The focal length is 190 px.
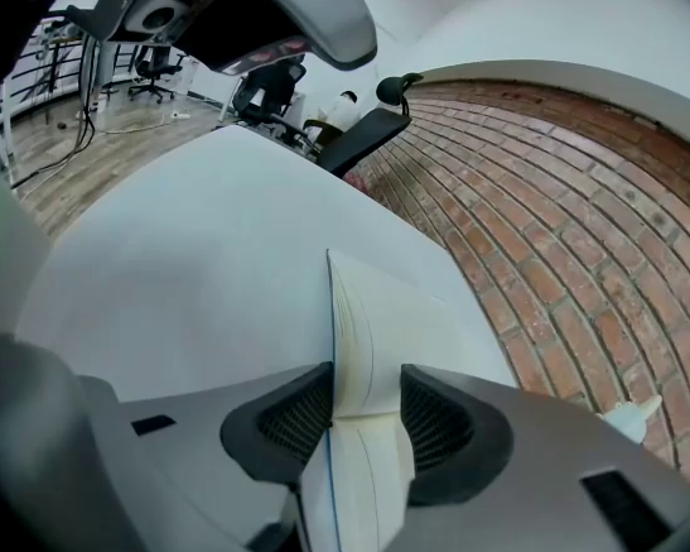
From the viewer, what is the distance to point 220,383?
0.290ft

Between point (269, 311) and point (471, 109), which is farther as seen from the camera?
point (471, 109)

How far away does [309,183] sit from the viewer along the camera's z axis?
11.04 inches

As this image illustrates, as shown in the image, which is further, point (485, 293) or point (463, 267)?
point (463, 267)

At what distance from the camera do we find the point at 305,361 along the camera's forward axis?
0.123 meters

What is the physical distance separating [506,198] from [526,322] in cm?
35.1

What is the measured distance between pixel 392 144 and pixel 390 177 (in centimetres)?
40.1

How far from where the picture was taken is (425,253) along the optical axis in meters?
0.399

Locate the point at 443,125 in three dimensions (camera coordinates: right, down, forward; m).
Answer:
(0.504, -0.793, 0.749)

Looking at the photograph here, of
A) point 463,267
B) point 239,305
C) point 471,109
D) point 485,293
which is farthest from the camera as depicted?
point 471,109

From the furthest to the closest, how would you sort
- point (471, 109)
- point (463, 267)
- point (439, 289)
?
point (471, 109), point (463, 267), point (439, 289)

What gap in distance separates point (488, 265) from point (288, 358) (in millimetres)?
515

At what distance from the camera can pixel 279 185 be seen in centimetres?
22.9

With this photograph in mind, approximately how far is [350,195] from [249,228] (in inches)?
9.31

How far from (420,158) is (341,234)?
90.0 centimetres

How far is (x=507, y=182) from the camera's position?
40.9cm

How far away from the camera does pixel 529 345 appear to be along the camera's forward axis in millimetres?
278

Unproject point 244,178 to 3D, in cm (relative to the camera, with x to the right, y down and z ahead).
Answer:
(-12.1, -11.3, 19.6)

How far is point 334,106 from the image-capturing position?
1.635 m

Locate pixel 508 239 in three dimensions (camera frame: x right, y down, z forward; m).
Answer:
(0.422, -0.092, 0.381)

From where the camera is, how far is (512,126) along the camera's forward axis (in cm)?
40.6

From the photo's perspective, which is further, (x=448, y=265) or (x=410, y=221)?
(x=410, y=221)

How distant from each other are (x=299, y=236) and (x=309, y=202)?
0.078 meters
